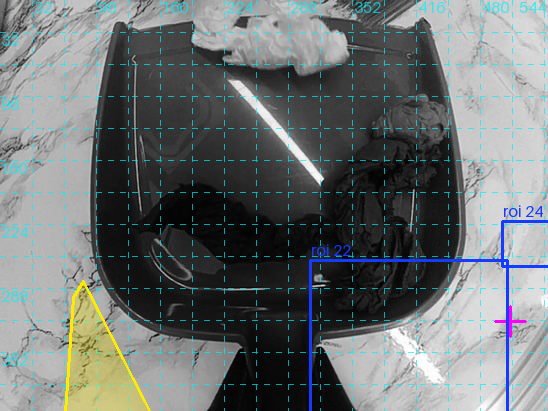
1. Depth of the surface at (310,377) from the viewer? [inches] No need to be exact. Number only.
3
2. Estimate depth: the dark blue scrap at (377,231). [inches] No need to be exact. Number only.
3
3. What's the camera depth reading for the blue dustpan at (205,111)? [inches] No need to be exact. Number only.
4
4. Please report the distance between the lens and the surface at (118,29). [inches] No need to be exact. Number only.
3
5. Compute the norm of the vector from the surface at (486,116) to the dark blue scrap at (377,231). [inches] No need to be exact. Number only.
5
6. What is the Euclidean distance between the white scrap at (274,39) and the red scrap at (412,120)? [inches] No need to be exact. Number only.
2
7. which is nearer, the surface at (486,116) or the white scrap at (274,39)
white scrap at (274,39)
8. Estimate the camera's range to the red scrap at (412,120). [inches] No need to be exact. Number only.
3
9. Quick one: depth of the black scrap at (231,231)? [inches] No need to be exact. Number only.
3
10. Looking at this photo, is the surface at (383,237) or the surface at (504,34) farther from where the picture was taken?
surface at (504,34)
